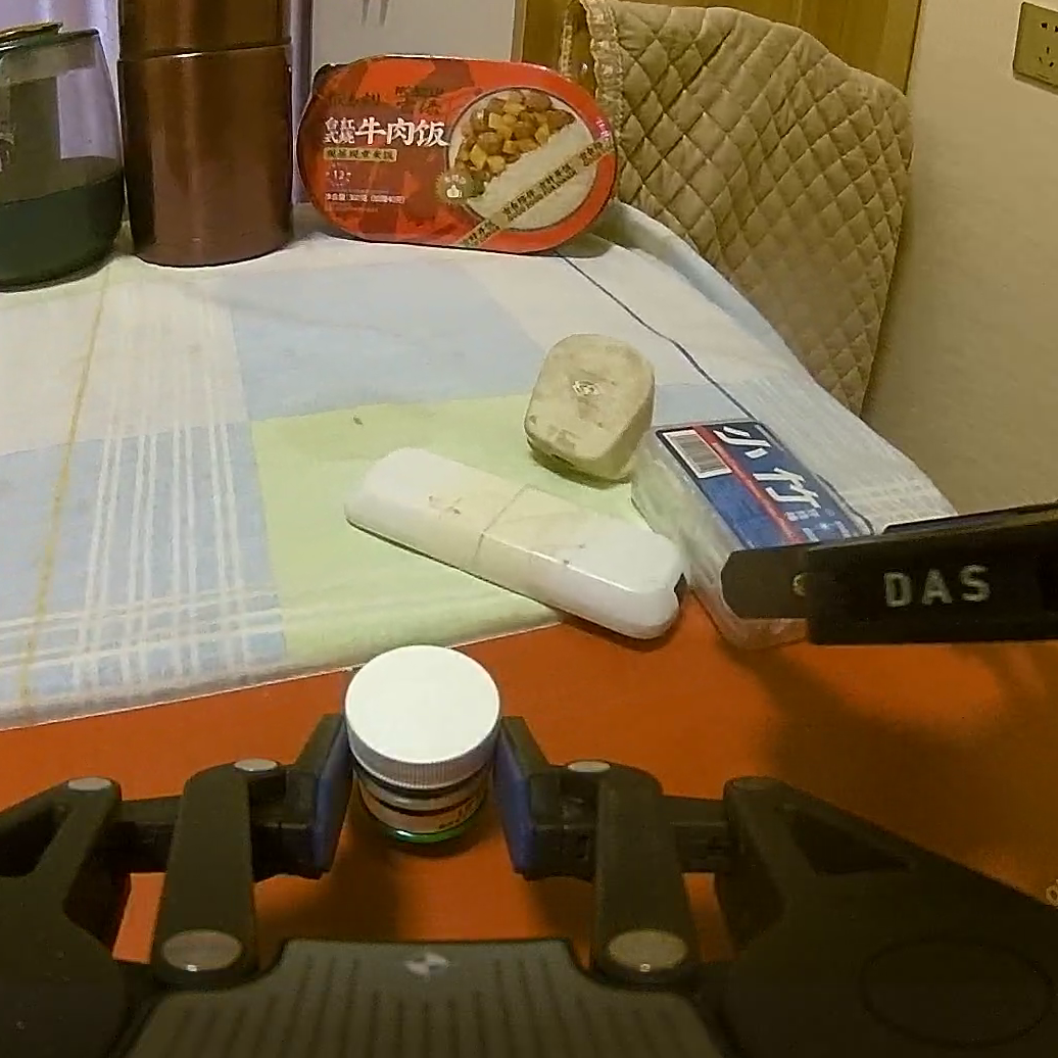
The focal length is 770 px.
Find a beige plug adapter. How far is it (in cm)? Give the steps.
Position in the image: (589, 410)
Opposite edges: (567, 473), (618, 339)
Size in the image = sqrt((618 - 567)^2 + (473 - 339)^2) = 143 px
Real size: about 5.4 cm
Distance from the camera = focal length * real size / size in the image = 770 * 5.4 / 143 = 29.1 cm
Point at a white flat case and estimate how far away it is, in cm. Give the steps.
Position in the image: (518, 542)
Opposite edges: (361, 477), (676, 595)
Size in the image = sqrt((676 - 361)^2 + (595 - 477)^2) = 336 px
Real size: about 10.7 cm
Distance from the camera = focal length * real size / size in the image = 770 * 10.7 / 336 = 24.5 cm
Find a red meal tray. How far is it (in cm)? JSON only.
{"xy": [459, 159], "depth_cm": 44.3}
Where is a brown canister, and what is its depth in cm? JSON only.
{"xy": [206, 113], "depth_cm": 38.5}
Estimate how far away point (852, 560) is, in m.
0.128
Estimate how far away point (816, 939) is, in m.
0.056
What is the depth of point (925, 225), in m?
0.667
